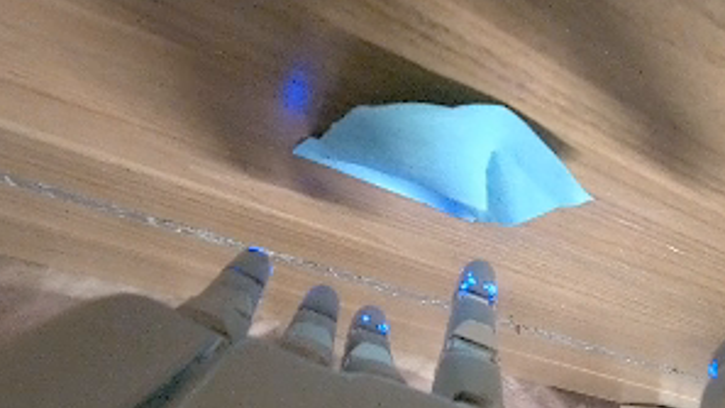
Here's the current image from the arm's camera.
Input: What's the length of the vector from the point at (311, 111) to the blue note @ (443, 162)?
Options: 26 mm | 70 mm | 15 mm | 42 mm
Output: 42 mm
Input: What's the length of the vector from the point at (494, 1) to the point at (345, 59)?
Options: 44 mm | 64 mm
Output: 44 mm
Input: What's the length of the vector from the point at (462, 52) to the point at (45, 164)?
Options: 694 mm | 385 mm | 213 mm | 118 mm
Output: 213 mm
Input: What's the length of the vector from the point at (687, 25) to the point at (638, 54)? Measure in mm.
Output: 12 mm
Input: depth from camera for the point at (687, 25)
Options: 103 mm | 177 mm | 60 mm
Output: 103 mm
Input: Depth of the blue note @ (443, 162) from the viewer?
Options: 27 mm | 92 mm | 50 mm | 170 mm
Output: 170 mm
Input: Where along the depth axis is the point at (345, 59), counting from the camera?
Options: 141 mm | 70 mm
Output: 141 mm
